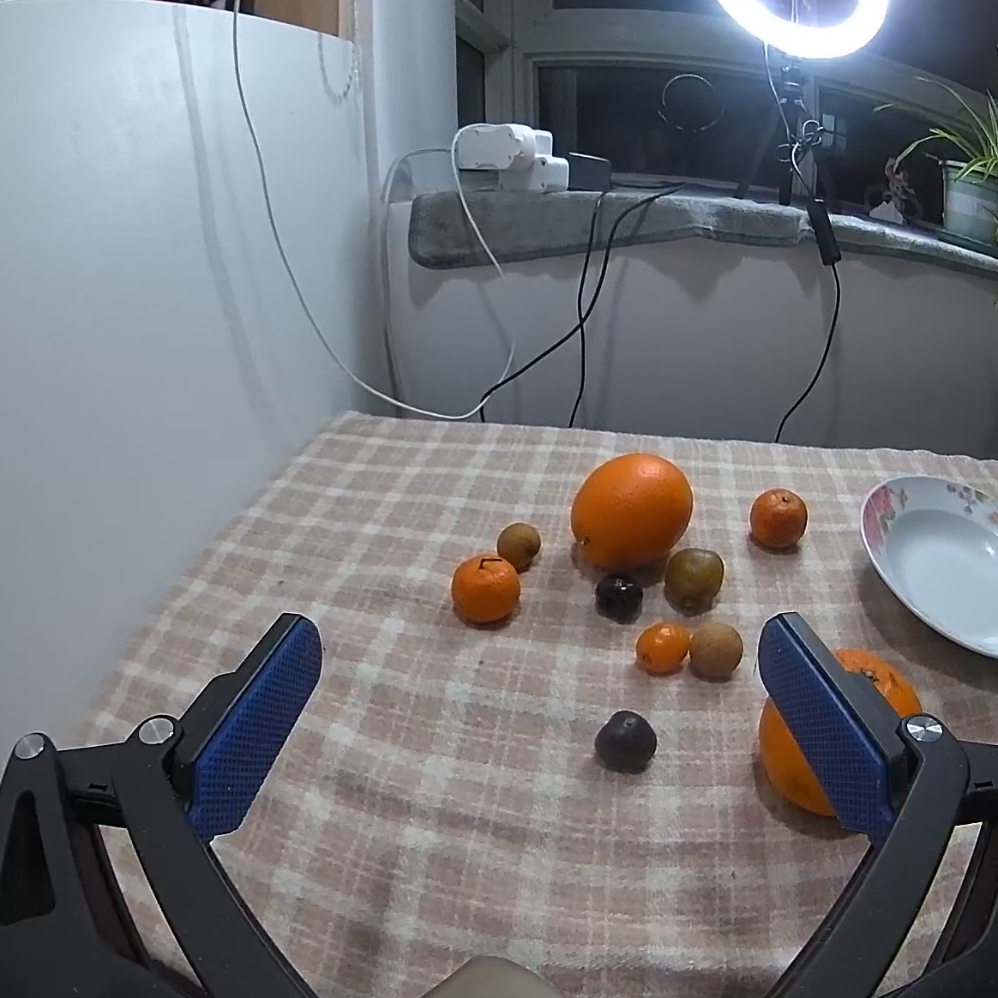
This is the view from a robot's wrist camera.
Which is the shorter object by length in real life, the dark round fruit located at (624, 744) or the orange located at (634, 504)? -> the dark round fruit
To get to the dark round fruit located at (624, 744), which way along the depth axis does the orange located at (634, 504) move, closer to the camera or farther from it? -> closer
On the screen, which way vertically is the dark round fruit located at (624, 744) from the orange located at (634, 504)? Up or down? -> down
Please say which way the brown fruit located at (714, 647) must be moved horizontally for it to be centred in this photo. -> left
